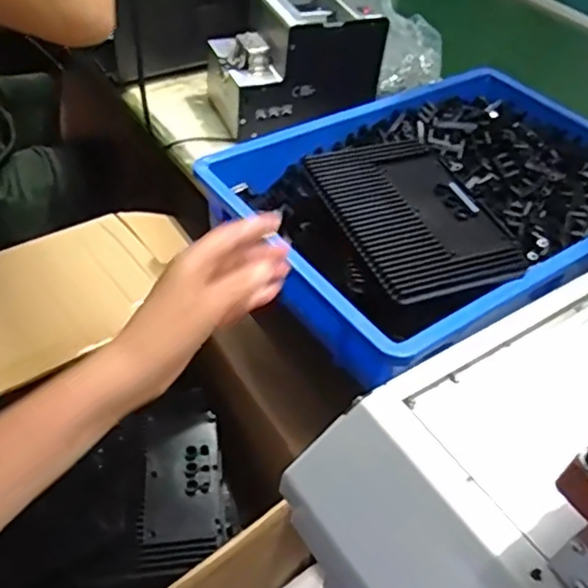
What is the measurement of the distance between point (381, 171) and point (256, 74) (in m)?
0.24

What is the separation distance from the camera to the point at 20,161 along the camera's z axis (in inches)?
38.24

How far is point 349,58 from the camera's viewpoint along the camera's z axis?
2.452 ft

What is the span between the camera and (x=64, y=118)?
1.05m

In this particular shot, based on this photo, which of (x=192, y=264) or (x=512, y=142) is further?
(x=512, y=142)

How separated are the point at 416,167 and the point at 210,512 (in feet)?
1.22

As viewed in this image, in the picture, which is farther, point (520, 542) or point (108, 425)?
point (108, 425)

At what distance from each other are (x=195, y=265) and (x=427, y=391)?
17.6cm

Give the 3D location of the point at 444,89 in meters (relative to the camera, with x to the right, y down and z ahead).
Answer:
(0.179, -0.244, 0.765)

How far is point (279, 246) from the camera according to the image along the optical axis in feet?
1.63

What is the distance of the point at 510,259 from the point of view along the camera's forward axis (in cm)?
52.9

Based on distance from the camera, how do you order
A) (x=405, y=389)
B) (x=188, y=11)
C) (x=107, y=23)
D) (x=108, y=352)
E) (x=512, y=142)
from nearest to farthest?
(x=405, y=389)
(x=108, y=352)
(x=107, y=23)
(x=512, y=142)
(x=188, y=11)

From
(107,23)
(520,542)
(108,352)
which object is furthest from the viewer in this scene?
(107,23)

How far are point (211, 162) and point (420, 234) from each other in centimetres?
21.5

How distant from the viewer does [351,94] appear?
0.78 metres

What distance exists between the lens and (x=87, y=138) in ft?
3.40

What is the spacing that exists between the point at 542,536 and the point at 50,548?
1.411 feet

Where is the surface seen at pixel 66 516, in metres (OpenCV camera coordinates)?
(-0.203, 0.198, 0.565)

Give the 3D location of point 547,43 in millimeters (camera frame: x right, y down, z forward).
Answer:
(675, -668, 1716)

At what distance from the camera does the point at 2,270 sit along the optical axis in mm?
689

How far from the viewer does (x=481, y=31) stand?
166.1 centimetres

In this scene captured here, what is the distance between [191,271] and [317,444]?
150mm

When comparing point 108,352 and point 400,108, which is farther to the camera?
point 400,108
